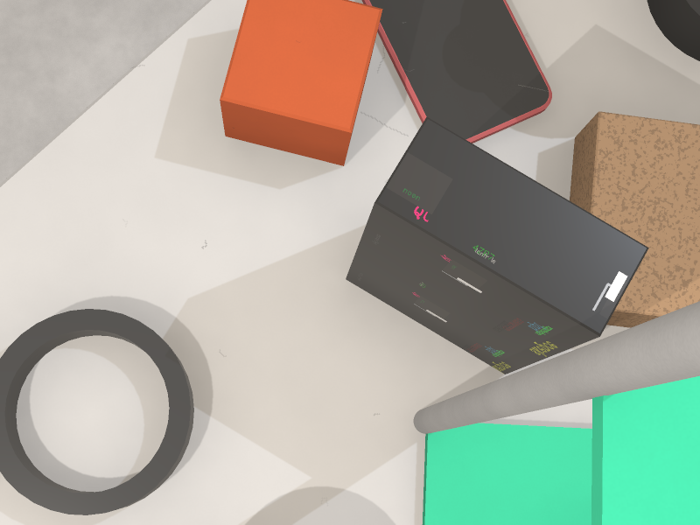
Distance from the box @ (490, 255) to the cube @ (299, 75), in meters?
As the crow flies, the cube @ (299, 75) to the box @ (490, 255) is 0.166 metres.
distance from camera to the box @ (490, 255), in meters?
The box @ (490, 255) appears at a camera distance of 0.411 metres.
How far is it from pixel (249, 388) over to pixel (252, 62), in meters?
distance from pixel (249, 388) to pixel (252, 62) is roughly 0.159 metres
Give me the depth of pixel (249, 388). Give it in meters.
The camera sees pixel (249, 388) at a depth of 0.569 metres.
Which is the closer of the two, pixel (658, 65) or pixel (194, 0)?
Between pixel (658, 65) and pixel (194, 0), the one that comes first in depth is pixel (658, 65).
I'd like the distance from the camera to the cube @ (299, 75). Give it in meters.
The photo places the cube @ (299, 75) at a depth of 0.533 metres.
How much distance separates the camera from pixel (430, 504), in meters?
Seen from the camera, pixel (430, 504) lies at a depth of 0.556 metres.
